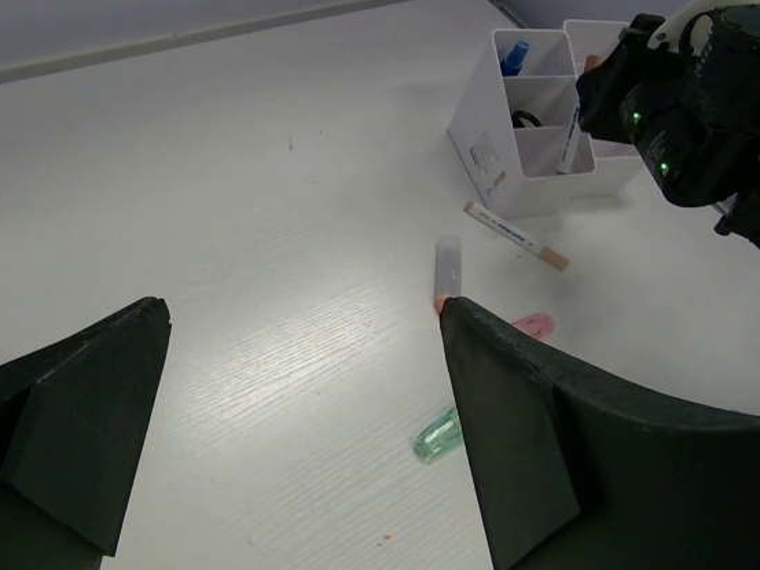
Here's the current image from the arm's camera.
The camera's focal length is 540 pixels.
Question: Looking at the image, does the white organizer tray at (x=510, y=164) sit to the right of the end effector?
Answer: Yes

Question: How far does the arm still need to advance before the fingertips are even with the white organizer tray? Use mm.
Answer: Close to 325 millimeters.

